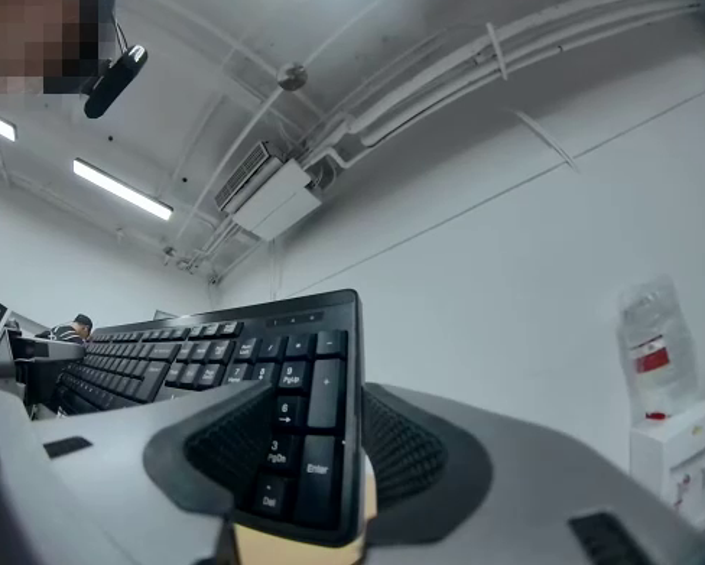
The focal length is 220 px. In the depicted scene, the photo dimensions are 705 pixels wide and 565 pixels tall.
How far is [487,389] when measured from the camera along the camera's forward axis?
57.9 cm

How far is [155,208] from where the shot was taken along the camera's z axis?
144.8 cm

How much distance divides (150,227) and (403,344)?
9.737 feet

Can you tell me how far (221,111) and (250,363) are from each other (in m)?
1.885

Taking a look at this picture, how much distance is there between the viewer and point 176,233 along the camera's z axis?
2.107m

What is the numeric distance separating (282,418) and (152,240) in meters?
3.178

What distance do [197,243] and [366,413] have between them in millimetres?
3063

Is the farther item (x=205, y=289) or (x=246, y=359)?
(x=205, y=289)

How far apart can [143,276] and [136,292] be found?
0.233 m

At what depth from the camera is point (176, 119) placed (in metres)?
1.077

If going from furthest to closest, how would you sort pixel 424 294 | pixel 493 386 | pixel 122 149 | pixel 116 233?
pixel 116 233
pixel 122 149
pixel 424 294
pixel 493 386

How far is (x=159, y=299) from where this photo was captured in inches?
79.92

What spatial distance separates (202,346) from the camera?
0.113m

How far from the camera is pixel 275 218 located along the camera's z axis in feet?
5.592

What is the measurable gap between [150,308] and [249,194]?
1920 millimetres

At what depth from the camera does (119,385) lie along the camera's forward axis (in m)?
0.097

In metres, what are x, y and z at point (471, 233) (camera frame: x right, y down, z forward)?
(0.408, -0.162, 0.709)

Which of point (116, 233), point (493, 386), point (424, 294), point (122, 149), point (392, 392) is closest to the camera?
point (392, 392)

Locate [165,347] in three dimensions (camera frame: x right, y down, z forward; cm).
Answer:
(-12.6, 4.7, 11.3)

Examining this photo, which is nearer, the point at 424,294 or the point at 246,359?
the point at 246,359

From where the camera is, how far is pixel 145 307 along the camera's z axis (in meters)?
1.862

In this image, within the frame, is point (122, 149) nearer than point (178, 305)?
Yes

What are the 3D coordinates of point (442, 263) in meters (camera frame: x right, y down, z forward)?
(0.315, -0.063, 0.751)
